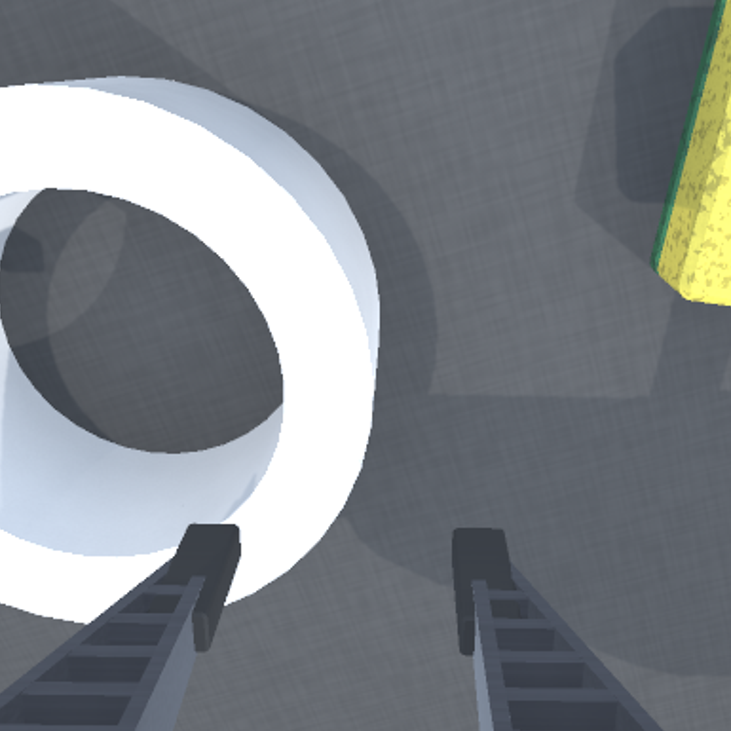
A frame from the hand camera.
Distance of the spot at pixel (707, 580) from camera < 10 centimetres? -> no
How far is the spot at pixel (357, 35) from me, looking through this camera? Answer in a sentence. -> The spot at pixel (357, 35) lies at roughly 18.3 centimetres from the camera.
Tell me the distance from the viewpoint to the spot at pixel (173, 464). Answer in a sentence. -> The spot at pixel (173, 464) is at a depth of 21.5 centimetres.
